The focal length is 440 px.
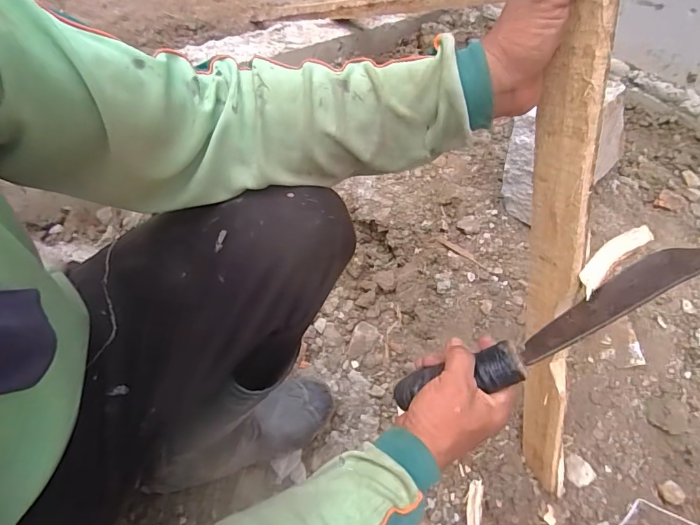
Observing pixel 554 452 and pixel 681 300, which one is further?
pixel 681 300

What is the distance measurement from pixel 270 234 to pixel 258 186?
1.55 inches

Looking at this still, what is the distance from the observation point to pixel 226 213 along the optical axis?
1.178 ft

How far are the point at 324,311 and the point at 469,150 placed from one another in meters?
0.44

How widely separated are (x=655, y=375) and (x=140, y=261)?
69.8 cm

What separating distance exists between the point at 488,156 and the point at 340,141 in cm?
62.2

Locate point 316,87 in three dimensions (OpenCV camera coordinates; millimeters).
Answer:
(-26, -137, 332)

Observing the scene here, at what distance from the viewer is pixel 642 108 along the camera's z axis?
0.89 m

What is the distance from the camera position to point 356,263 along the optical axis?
0.80 meters

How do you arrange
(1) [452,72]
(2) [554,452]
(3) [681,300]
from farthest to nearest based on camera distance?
1. (3) [681,300]
2. (2) [554,452]
3. (1) [452,72]

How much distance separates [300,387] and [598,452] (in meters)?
0.44

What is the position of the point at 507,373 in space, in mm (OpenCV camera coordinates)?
(142, 98, 394)

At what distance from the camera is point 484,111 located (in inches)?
13.34

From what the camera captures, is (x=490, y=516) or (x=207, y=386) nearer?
(x=207, y=386)

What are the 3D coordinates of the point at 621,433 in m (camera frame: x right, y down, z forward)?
(0.392, 0.243, 0.630)

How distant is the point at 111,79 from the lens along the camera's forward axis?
0.911 ft

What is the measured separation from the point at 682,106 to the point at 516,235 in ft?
1.64

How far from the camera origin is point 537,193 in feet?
1.37

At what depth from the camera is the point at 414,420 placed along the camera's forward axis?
38.7 cm

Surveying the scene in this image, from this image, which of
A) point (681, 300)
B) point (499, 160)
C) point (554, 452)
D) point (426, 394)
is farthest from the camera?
point (499, 160)

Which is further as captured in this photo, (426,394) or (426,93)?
(426,394)

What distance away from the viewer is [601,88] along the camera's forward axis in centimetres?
32.3

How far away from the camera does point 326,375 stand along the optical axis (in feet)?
2.39
